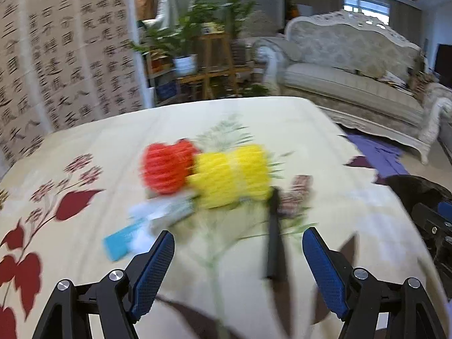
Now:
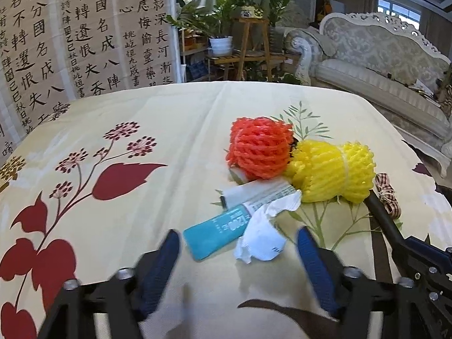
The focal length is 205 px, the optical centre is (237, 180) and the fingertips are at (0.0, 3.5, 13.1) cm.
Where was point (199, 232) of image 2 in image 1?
[112, 240]
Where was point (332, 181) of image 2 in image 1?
[224, 186]
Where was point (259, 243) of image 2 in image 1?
[142, 246]
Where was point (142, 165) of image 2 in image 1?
[87, 192]
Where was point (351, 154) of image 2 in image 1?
[241, 160]
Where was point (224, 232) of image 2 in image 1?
[128, 240]
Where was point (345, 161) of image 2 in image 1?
[233, 167]
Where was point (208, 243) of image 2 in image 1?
[118, 249]
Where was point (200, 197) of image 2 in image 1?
[120, 213]
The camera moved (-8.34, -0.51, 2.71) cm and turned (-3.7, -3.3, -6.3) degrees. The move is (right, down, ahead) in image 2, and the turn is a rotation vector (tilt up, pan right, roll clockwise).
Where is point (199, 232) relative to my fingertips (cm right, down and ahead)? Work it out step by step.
Same point in image 1: (112, 240)
Lens distortion: too large to triangulate
Depth by eye ≈ 14.0 cm
Right of the camera ≈ -2.8 cm
Down from the camera ≈ 3.6 cm
From the fingertips = (right, down, depth) - fingertips = (-2.8, 3.6, 14.0) - (0.0, 3.5, 13.1) = (-2.8, 0.1, 0.9) cm
Between the fingers? maybe
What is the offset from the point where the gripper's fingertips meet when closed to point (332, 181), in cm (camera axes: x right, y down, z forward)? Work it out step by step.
Same point in image 1: (224, 186)
Lens distortion: too large to triangulate
Depth by eye ≈ 15.2 cm
Right of the camera ≈ 7.6 cm
Down from the camera ≈ 0.0 cm
From the fingertips = (right, down, depth) - fingertips = (7.6, 0.0, 15.2) - (0.0, 3.5, 13.1) = (7.6, -3.5, 2.1) cm
Between the fingers? no
